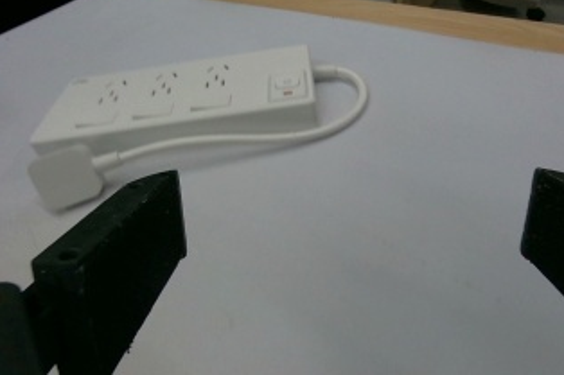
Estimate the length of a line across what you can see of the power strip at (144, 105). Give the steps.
Actual size ≈ 21.0 cm
Opposite edges: (46, 117), (314, 86)
Apparent size = √((314 − 46)² + (117 − 86)²) = 270 px
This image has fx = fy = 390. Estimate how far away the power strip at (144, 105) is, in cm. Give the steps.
Depth = focal length × actual size ÷ apparent size = 390 × 21.0 ÷ 270 = 30.3 cm
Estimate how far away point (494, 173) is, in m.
0.238
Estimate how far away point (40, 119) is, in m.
0.348
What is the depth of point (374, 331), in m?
0.179
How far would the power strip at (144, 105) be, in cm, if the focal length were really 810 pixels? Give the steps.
Depth = focal length × actual size ÷ apparent size = 810 × 21.0 ÷ 270 = 63.0 cm
